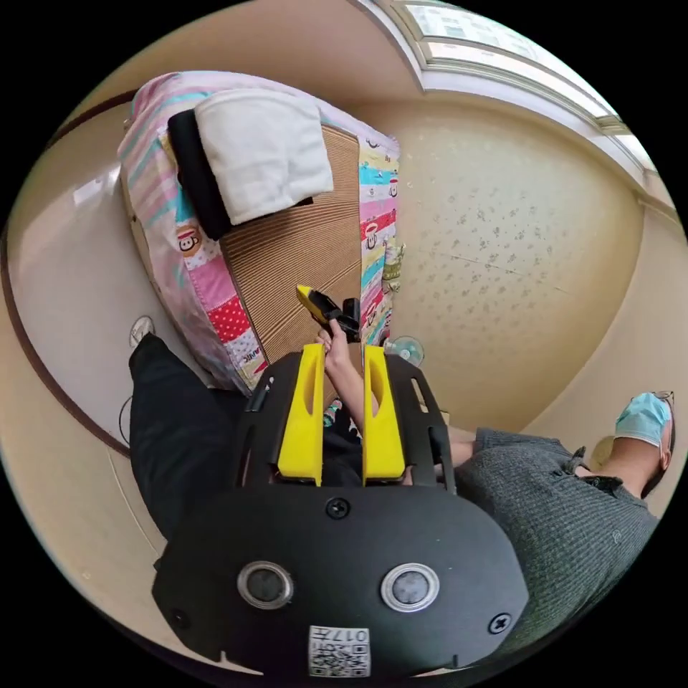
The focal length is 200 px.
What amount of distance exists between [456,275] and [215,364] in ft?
6.87

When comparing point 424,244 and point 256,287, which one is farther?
point 424,244

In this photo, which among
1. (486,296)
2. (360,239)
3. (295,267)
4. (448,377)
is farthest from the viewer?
(448,377)

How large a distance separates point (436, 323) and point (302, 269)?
1.83m

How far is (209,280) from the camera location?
0.48 m

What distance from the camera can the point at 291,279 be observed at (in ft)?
2.62

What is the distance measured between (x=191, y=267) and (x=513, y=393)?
10.854 ft

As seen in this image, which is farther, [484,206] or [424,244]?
[424,244]

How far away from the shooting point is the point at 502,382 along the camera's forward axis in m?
2.18

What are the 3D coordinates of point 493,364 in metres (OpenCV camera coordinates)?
(1.818, 0.167, 2.113)

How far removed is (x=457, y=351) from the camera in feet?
7.47

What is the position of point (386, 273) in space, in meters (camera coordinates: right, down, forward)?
(0.385, -0.733, 1.816)

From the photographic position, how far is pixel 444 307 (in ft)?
6.66

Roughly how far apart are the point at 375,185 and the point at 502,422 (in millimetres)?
3542

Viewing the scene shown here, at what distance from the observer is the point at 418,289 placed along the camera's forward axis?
2050 millimetres

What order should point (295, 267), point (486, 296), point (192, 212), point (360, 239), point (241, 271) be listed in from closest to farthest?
point (192, 212) < point (241, 271) < point (295, 267) < point (360, 239) < point (486, 296)

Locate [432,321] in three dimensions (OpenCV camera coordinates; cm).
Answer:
(99.9, -33.9, 220.3)

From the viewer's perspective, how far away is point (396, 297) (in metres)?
2.23

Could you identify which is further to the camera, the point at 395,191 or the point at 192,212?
the point at 395,191

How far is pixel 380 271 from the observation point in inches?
68.25

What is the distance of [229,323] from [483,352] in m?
2.53

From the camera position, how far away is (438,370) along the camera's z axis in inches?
101.91

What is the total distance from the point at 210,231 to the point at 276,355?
55.9 centimetres
